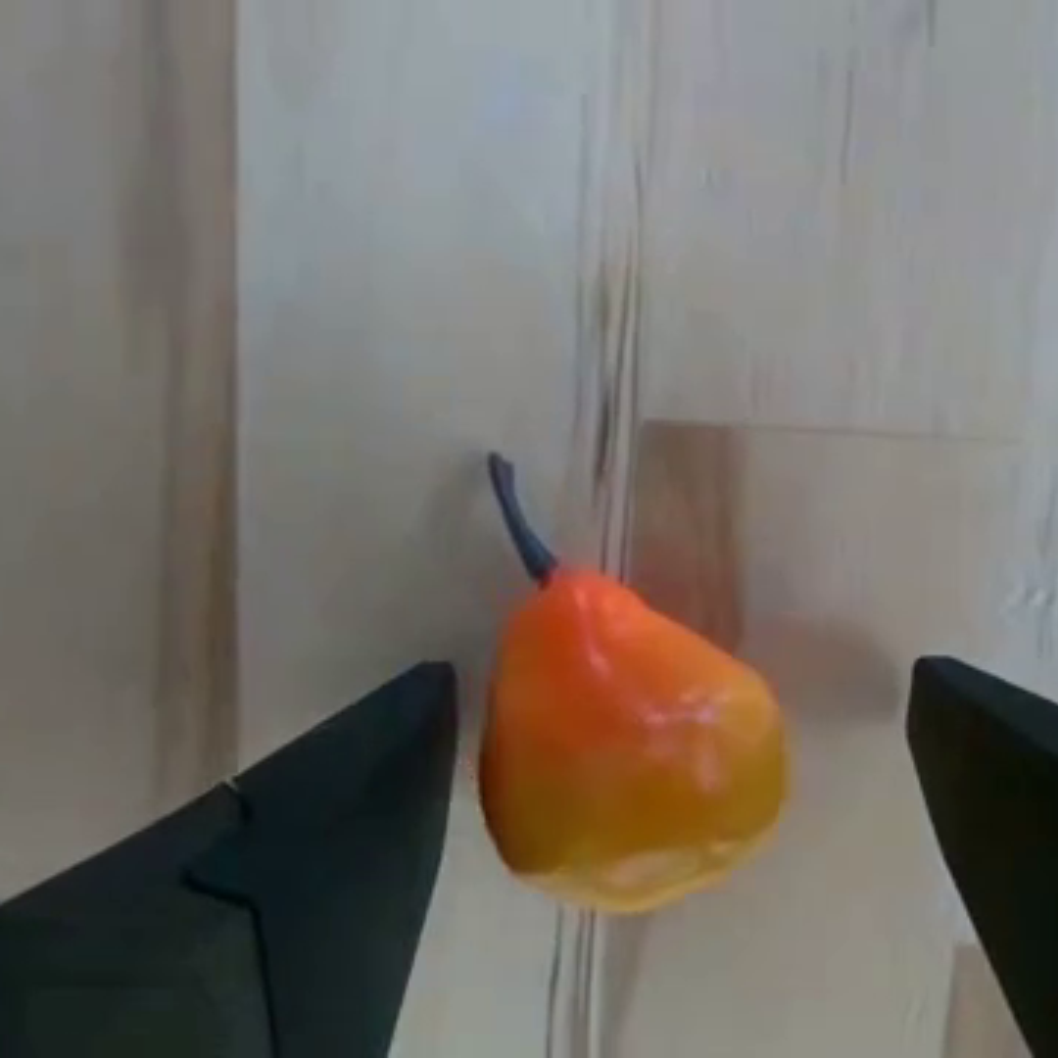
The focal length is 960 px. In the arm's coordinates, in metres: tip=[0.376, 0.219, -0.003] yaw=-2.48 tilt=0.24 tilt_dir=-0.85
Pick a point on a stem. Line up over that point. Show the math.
Stem: at (542, 562)
Spot straight below the gripper: (702, 692)
Gap right in the picture ≈ -0.018 m
Gap up in the picture ≈ 0.016 m
Picture right, in the arm's axes = (cos(yaw), sin(yaw)) = (cos(-2.48), sin(-2.48)) = (-0.789, -0.614)
Picture up, in the arm's axes = (-sin(yaw), cos(yaw)) = (0.614, -0.789)
Move = gap right × picture right + gap up × picture up = -0.018 × (-0.789, -0.614) + 0.016 × (0.614, -0.789) = (0.024, -0.002) m
Target = tip + move = (0.376, 0.219) + (0.024, -0.002) = (0.400, 0.217) m
Distance to move = √(0.024² + (-0.002)²) = 0.024 m
Lined up before moving (within 0.02 m)? 0.024 ≥ 0.02, so no
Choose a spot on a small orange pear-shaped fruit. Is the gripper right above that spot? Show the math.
Small orange pear-shaped fruit: at (633, 753)
Spot straight below the gripper: (702, 692)
Gap right in the picture ≈ -0.009 m
Gap up in the picture ≈ 0.002 m
Picture right, in the arm's axes = (cos(yaw), sin(yaw)) = (cos(-2.48), sin(-2.48)) = (-0.789, -0.614)
Picture up, in the arm's axes = (-sin(yaw), cos(yaw)) = (0.614, -0.789)
Move = gap right × picture right + gap up × picture up = -0.009 × (-0.789, -0.614) + 0.002 × (0.614, -0.789) = (0.008, 0.004) m
Target = tip + move = (0.376, 0.219) + (0.008, 0.004) = (0.384, 0.223) m
Distance to move = √(0.008² + 0.004²) = 0.009 m
Lined up (within 0.02 m)? 0.009 < 0.02, so yes
